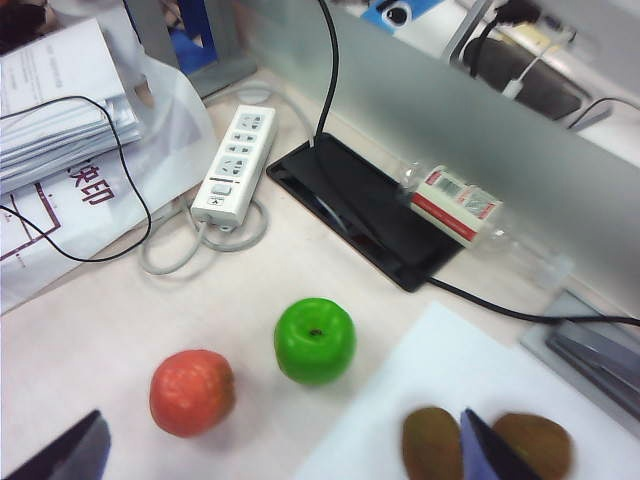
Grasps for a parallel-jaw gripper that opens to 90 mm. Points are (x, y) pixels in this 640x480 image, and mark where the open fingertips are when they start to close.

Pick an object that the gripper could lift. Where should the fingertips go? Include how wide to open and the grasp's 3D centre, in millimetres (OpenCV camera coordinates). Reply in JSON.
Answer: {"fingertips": [[267, 348], [361, 334]], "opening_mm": 90, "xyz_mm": [-10, 99, 434]}

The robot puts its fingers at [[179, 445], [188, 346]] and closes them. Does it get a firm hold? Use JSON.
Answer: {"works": true}

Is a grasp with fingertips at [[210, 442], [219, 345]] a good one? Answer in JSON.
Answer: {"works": true}

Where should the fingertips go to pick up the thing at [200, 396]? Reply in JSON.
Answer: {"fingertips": [[154, 434], [232, 356]]}

